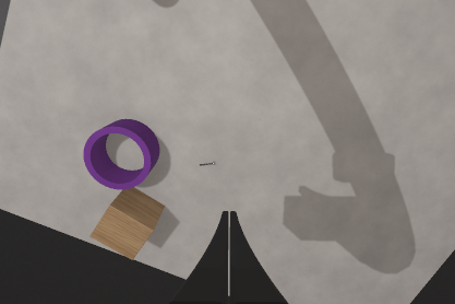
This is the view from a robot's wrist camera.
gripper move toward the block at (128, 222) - 145 millimeters left, then 123 millimeters down, then 187 millimeters forward
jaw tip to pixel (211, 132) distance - 254 millimeters
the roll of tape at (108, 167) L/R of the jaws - left
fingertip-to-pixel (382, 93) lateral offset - 228 millimeters right
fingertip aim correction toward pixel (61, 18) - 236 millimeters left, then 160 millimeters up
